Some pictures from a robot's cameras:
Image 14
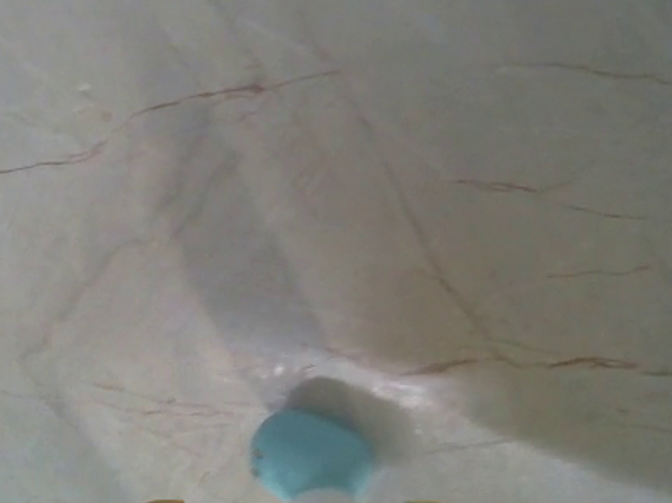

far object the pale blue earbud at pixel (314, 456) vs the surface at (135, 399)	the surface at (135, 399)
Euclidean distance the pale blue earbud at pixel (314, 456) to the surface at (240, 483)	1.0 in
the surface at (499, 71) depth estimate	3.7 in
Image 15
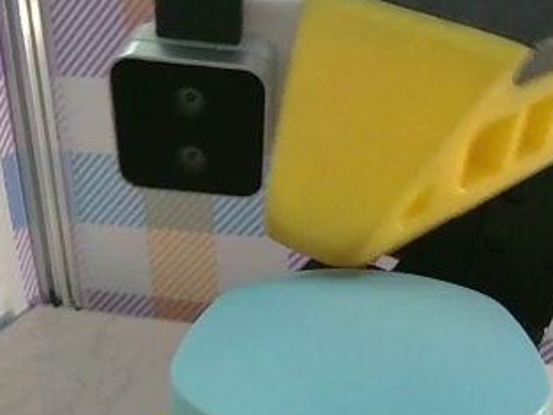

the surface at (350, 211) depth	3.5 in
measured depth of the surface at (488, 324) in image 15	3.1 in
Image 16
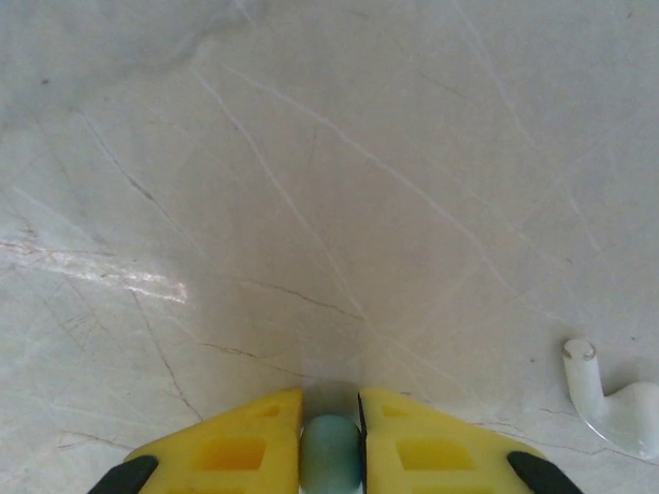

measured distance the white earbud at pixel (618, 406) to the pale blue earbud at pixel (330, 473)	2.7 in
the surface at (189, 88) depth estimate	2.5 in
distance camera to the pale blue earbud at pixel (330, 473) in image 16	3.1 in
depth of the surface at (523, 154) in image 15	4.1 in
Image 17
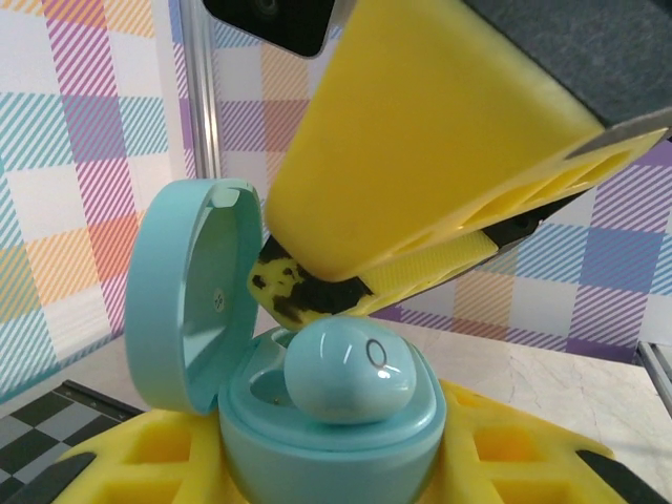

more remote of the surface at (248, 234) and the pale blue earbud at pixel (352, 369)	the surface at (248, 234)
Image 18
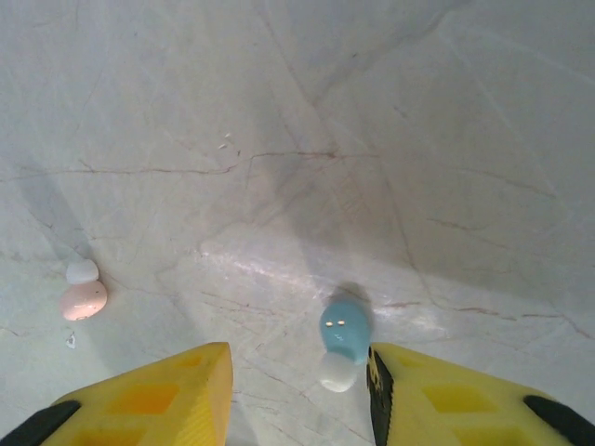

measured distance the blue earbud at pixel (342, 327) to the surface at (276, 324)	1.1 in
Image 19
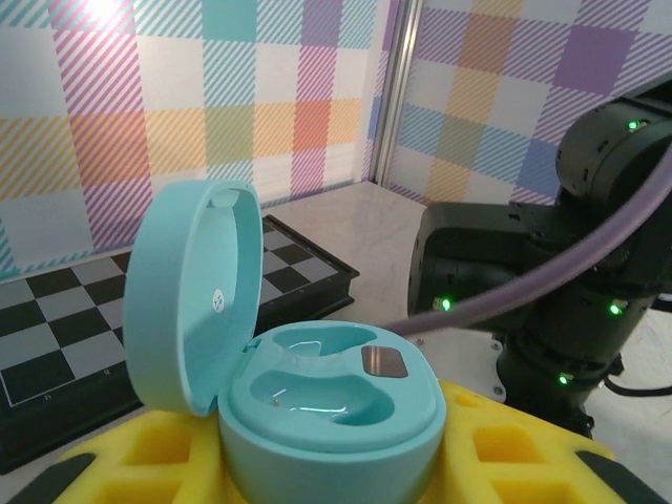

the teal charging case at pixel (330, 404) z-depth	2.9 in
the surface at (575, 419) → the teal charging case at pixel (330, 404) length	10.0 in
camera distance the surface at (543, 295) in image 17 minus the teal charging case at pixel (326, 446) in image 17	22.7 in
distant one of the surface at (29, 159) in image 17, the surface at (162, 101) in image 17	the surface at (162, 101) in image 17
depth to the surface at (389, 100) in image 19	33.8 in
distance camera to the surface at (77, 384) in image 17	17.2 in
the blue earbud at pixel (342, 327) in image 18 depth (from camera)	4.8 in
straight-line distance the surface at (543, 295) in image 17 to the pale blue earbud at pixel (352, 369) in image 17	26.1 in
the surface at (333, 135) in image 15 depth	3.6 in
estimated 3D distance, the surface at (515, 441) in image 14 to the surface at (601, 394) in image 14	0.6 in
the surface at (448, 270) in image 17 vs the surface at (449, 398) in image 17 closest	the surface at (449, 398) in image 17
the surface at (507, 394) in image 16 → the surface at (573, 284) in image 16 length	1.2 in
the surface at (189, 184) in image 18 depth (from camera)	5.2 in
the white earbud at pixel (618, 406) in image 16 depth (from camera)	3.8 in
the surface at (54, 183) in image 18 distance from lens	6.0 in
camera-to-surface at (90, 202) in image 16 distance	2.8 in
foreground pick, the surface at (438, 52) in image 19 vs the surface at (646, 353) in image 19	the surface at (646, 353) in image 19
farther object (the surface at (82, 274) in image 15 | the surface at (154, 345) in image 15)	the surface at (82, 274) in image 15
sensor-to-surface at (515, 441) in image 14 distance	4.2 in
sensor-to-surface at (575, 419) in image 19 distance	10.2 in
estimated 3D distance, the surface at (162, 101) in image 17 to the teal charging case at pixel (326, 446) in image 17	29.3 in
